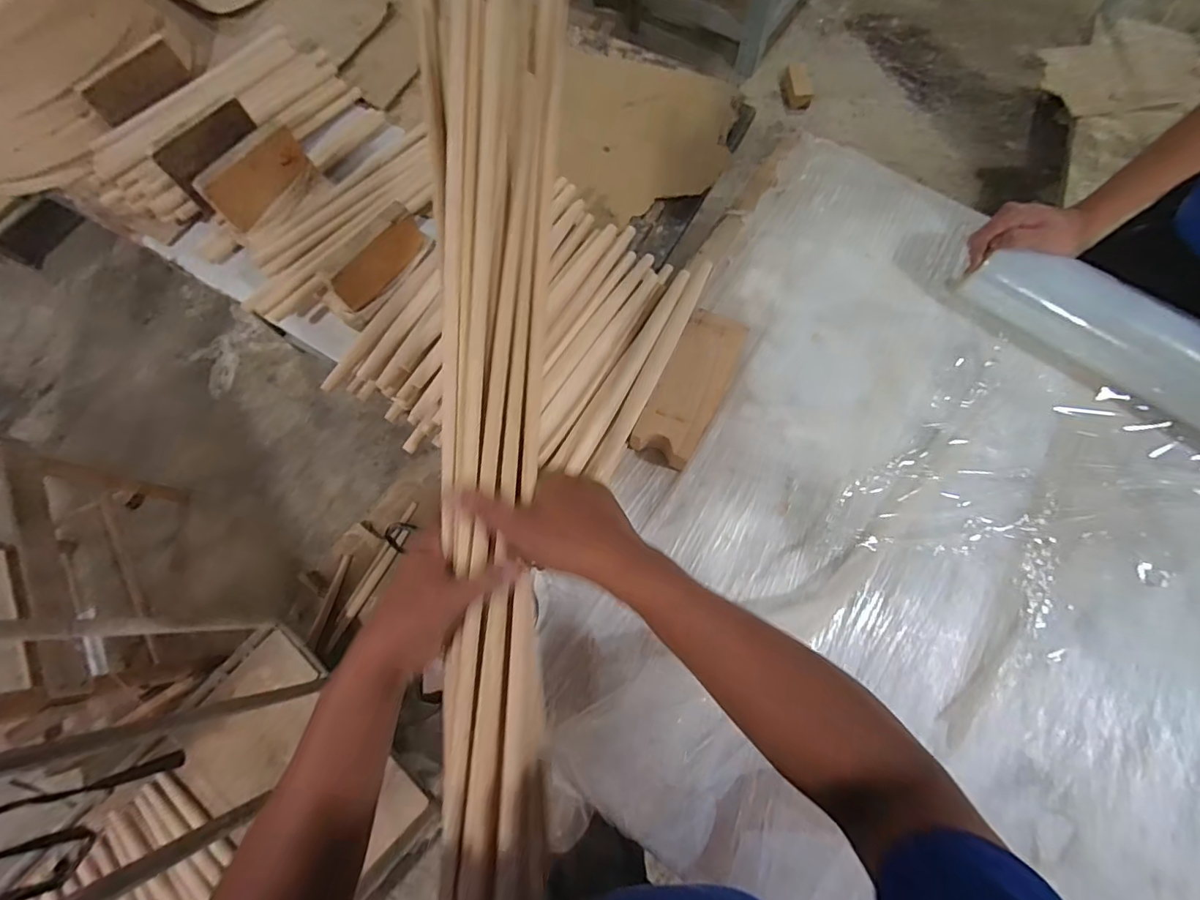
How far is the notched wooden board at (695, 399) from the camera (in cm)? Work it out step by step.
Opposite edges: (738, 321), (665, 464)
Actual size ≈ 21.6 cm
Size in pixels = √((738 − 665)² + (464 − 321)²) = 161 px
Focal length ≈ 510 px
Distance = focal length × actual size ÷ size in pixels = 510 × 21.6 ÷ 161 = 68.4 cm
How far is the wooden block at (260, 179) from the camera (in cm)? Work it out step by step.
Opposite edges: (214, 210), (298, 141)
Actual size ≈ 15.6 cm
Size in pixels = √((298 − 214)² + (210 − 141)²) = 109 px
Distance = focal length × actual size ÷ size in pixels = 510 × 15.6 ÷ 109 = 73.0 cm
